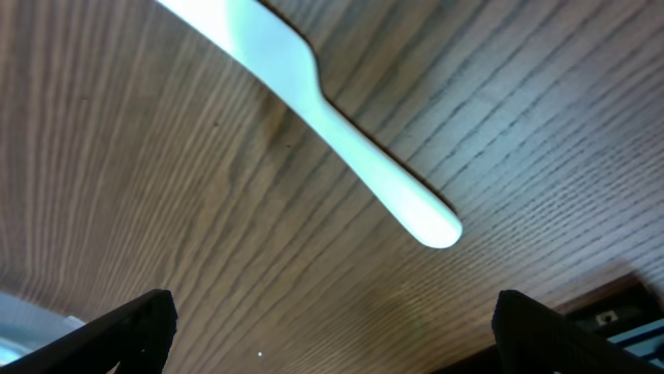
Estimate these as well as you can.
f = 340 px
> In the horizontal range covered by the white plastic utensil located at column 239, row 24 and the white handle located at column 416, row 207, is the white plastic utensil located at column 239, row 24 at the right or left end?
left
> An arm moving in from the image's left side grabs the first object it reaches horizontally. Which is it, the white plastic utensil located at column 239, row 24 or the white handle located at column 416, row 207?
the white plastic utensil
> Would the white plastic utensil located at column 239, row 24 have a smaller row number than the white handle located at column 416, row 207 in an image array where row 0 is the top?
yes
